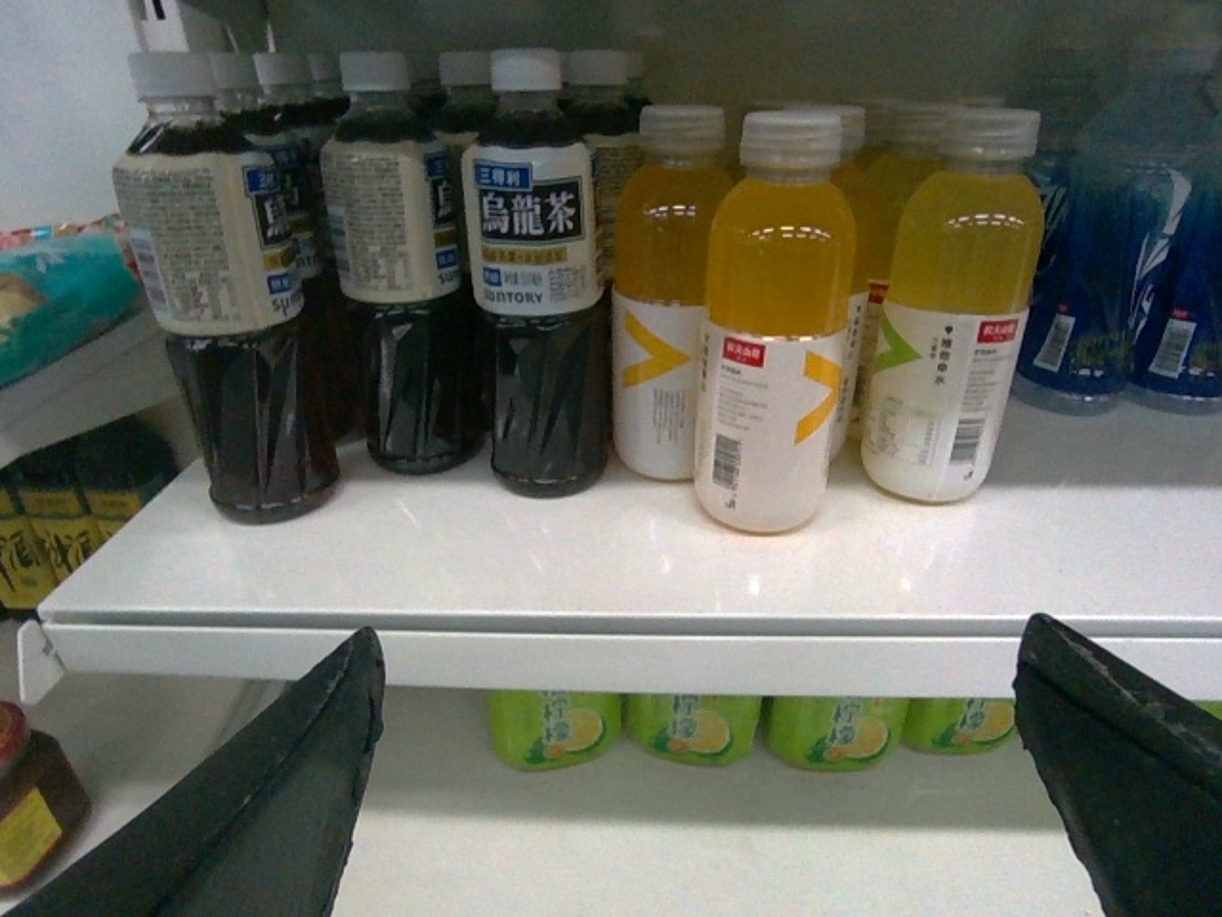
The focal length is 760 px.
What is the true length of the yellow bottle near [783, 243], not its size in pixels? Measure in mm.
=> 187
